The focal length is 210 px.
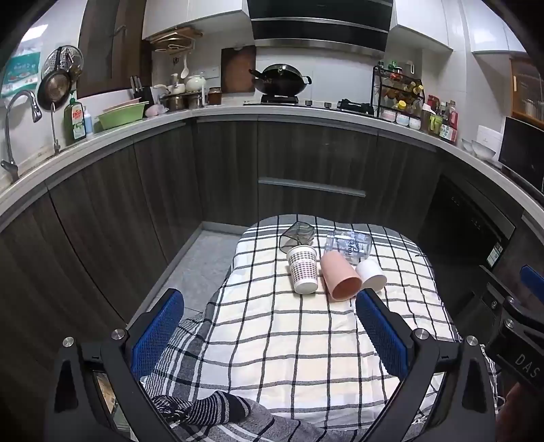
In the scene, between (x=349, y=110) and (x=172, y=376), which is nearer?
(x=172, y=376)

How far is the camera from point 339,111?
82.3 cm

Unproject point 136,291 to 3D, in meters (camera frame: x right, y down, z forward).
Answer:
(-0.595, 0.270, 0.770)

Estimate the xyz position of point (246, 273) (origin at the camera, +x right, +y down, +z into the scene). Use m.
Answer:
(-0.056, 0.102, 0.493)

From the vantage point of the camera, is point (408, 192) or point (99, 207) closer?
point (99, 207)

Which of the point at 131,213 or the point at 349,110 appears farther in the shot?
the point at 349,110

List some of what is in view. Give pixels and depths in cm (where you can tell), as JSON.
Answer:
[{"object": "clear printed glass", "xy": [349, 243]}, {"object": "pink cup", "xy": [340, 277], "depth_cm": 40.1}, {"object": "dark glass", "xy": [296, 235]}, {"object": "checked cloth", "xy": [306, 340], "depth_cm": 35.2}, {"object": "white cup", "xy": [371, 274], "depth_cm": 41.0}, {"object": "striped cloth", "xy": [211, 408]}]

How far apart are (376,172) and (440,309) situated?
76.6 centimetres

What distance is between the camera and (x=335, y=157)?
0.955 metres

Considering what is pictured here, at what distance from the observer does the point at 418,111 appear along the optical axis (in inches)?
37.12

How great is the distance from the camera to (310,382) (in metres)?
0.281

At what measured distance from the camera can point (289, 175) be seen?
1.065m

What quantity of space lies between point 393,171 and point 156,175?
1151 mm

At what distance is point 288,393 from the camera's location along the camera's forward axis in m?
0.266

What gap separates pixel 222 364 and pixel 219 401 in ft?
0.399

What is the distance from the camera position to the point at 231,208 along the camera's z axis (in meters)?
1.257

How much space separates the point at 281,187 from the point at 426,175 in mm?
818

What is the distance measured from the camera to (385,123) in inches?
30.52
